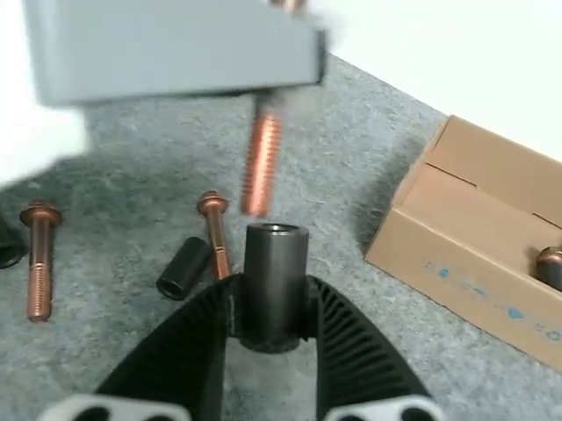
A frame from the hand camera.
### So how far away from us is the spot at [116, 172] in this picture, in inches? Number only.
11.0

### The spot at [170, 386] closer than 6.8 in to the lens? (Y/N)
Y.

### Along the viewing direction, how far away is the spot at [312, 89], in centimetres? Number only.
42.7

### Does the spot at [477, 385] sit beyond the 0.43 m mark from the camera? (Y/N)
N.

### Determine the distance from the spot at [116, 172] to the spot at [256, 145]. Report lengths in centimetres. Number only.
20.4

